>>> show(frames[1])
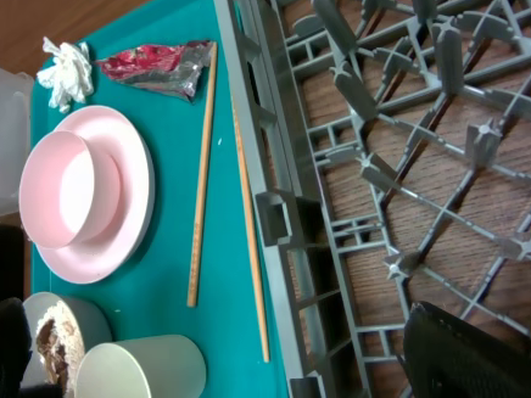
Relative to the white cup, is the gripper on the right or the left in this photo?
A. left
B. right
B.
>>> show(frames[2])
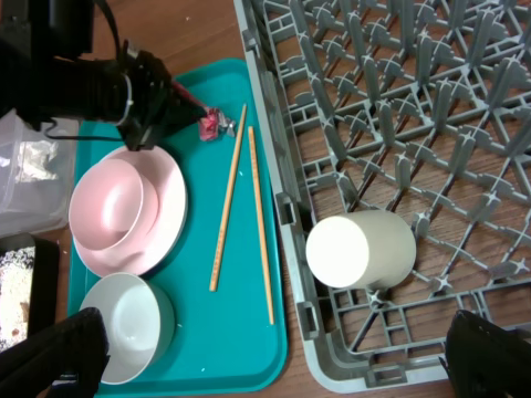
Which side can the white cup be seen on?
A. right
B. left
A.
